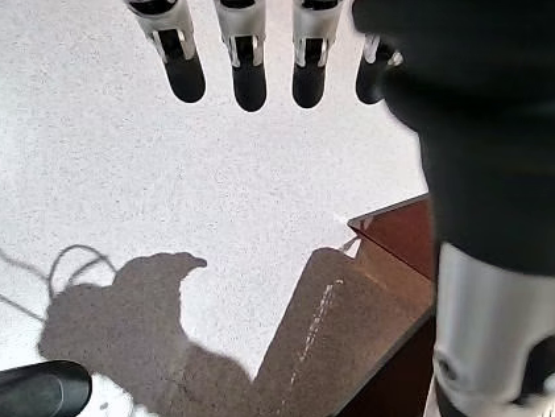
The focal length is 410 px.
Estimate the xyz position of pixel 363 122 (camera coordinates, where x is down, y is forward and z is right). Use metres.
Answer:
(-0.159, 0.770, 0.157)

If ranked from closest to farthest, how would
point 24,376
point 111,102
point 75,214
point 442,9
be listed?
point 442,9, point 24,376, point 75,214, point 111,102

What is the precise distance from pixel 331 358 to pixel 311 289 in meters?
0.098

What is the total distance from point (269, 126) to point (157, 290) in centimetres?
31.9

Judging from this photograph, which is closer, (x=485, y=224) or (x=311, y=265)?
(x=485, y=224)

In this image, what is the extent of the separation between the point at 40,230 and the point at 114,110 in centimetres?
19.2

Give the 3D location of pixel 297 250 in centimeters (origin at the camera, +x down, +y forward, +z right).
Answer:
(6.3, 62.0, 2.9)

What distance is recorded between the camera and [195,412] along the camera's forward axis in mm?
491

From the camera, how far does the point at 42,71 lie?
547 millimetres

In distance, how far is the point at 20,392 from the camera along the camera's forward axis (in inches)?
15.91

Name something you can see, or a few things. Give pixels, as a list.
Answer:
- dark brown stand (381, 388)

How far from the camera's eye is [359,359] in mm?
600

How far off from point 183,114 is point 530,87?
0.601 m

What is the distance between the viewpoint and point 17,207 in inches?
19.01

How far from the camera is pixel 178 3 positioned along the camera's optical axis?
13.0cm

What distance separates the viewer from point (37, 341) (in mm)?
452

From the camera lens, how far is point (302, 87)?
0.650 feet

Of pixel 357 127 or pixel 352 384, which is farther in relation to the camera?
pixel 357 127
